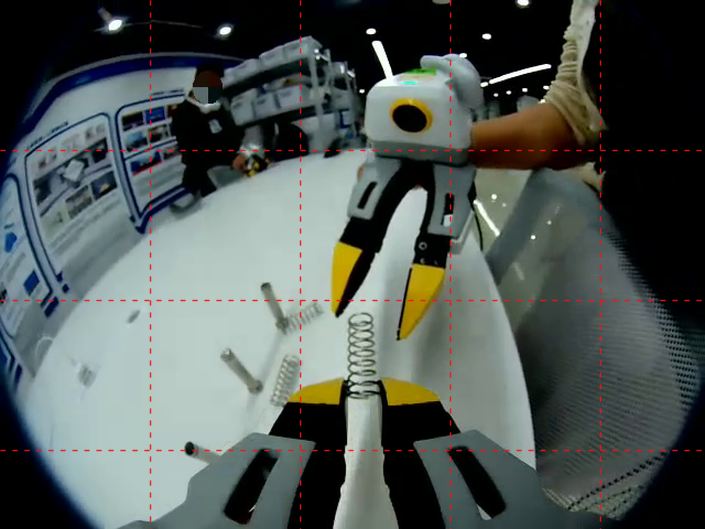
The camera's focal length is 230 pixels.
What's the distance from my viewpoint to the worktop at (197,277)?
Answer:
0.366 m
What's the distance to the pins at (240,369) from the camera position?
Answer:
0.164 m
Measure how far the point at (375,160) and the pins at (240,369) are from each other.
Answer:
0.204 m
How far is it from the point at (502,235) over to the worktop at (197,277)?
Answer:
0.519 m
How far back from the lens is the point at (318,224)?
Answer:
0.468 m
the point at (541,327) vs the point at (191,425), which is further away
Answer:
the point at (541,327)
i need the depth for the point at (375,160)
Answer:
0.172 m
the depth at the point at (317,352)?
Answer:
0.220 m
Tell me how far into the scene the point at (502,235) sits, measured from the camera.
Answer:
0.288 m
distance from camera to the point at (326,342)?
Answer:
0.229 m
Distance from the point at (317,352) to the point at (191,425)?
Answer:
0.160 m
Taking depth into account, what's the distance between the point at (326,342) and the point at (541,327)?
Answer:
0.236 m
